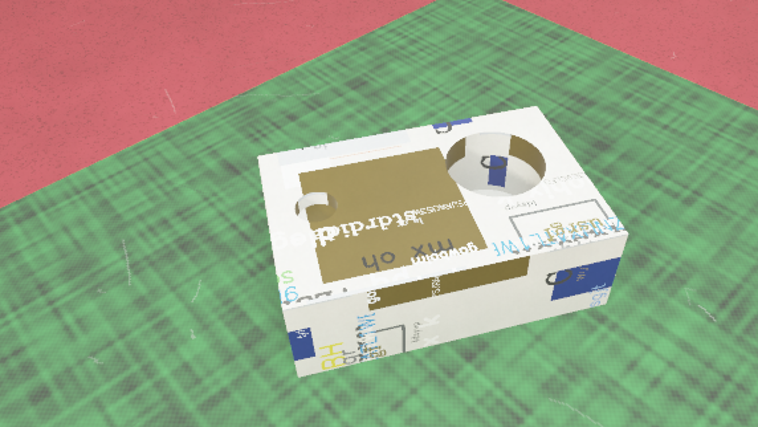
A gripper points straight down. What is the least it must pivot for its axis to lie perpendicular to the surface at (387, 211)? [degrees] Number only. 0
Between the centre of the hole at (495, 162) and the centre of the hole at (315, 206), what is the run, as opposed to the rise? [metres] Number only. 0.071
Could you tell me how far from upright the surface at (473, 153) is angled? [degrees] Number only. 0
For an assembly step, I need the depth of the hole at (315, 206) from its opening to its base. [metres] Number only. 0.006
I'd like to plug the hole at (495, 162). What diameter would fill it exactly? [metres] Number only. 0.038
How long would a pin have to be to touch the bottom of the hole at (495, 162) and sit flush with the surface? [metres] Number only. 0.032
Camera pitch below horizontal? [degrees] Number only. 45
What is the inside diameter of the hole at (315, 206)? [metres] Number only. 0.015
